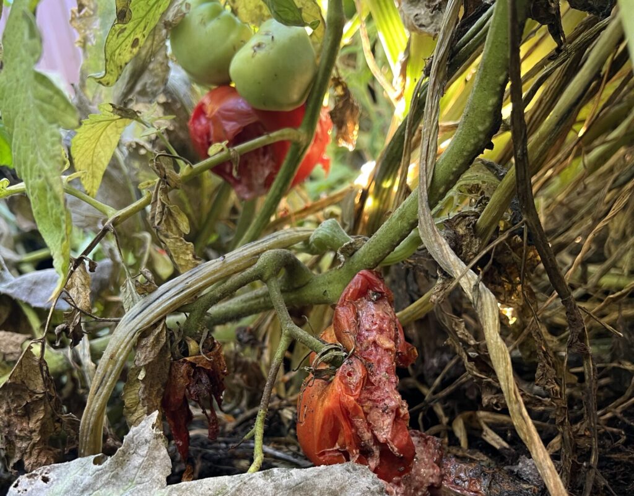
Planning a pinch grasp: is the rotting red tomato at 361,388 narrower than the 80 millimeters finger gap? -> Yes.
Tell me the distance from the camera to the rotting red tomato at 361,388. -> 416 millimeters.
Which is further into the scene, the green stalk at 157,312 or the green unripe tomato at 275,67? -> The green unripe tomato.
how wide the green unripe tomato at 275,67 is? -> 54 millimeters.
